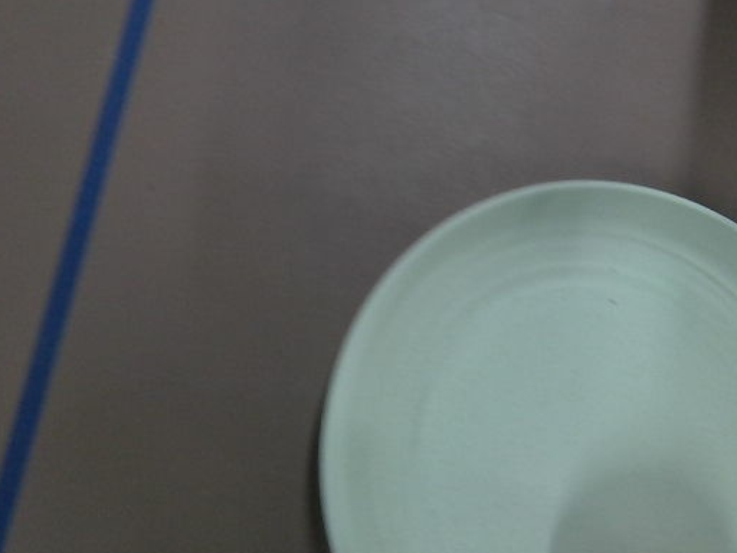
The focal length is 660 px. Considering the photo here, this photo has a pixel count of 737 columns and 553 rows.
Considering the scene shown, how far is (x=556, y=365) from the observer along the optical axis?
0.287 meters

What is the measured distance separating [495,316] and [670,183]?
0.109m

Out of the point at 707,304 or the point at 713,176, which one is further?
the point at 713,176

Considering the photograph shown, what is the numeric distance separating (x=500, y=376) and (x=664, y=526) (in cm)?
9.0

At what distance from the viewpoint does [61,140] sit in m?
0.313

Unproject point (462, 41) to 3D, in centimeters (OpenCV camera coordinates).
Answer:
(4.7, -11.6, 32.4)

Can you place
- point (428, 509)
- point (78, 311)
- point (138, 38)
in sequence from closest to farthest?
point (428, 509)
point (78, 311)
point (138, 38)

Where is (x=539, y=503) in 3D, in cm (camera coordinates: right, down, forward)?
(7.1, 9.4, 27.8)

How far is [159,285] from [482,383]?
150 mm

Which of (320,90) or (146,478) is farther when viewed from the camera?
(320,90)

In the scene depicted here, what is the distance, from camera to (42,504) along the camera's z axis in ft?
0.932

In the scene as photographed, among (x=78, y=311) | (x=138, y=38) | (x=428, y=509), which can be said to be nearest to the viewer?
(x=428, y=509)

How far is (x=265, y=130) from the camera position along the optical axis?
0.316 metres

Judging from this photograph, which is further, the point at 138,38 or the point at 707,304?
the point at 138,38

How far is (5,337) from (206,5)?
18.3cm

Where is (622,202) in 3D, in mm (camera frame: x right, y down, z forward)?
(113, -33, 293)

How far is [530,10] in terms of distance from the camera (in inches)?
12.86

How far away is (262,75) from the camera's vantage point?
320 mm

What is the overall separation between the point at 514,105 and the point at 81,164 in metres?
0.208

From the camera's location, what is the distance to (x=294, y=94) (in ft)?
1.047

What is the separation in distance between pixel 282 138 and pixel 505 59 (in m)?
0.116

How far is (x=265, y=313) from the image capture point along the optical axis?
0.297 metres

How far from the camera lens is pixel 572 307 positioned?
0.958 feet
